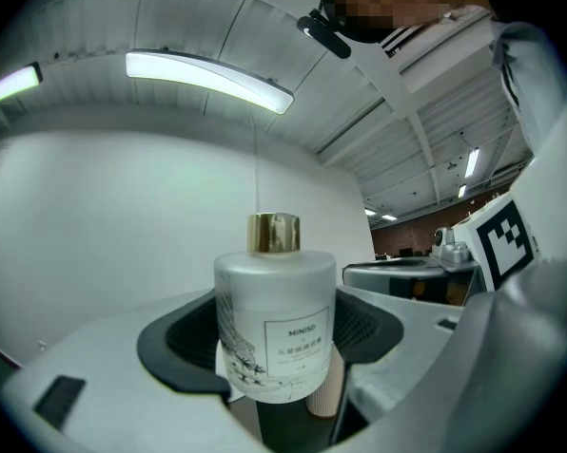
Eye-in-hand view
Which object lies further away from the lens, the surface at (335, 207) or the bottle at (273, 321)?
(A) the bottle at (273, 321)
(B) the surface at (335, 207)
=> B
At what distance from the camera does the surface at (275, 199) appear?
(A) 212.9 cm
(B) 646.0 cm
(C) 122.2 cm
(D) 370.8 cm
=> C
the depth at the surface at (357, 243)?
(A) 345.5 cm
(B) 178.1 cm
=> B
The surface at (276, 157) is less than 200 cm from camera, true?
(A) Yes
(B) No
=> A
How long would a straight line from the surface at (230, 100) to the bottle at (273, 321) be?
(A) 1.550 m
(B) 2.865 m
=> A
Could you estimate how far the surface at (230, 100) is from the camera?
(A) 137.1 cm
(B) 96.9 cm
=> B
